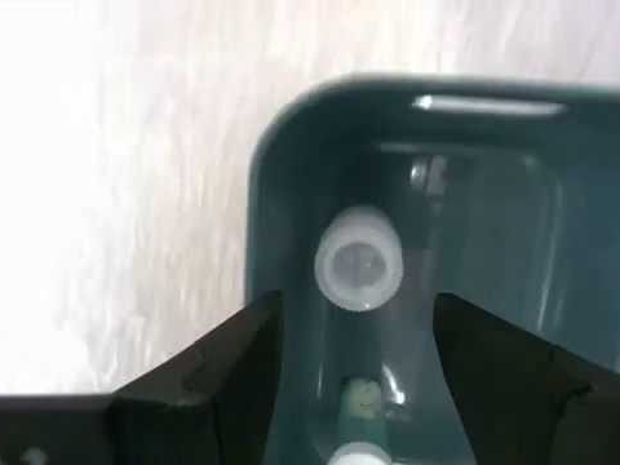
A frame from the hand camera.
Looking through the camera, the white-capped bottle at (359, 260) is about 6.1 inches away.
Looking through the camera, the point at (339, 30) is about 7.9 inches away.
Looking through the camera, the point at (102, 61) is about 8.4 inches away.
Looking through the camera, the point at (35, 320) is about 9.6 inches away.
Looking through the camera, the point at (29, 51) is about 8.5 inches away.
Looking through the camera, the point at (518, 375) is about 2.6 inches away.
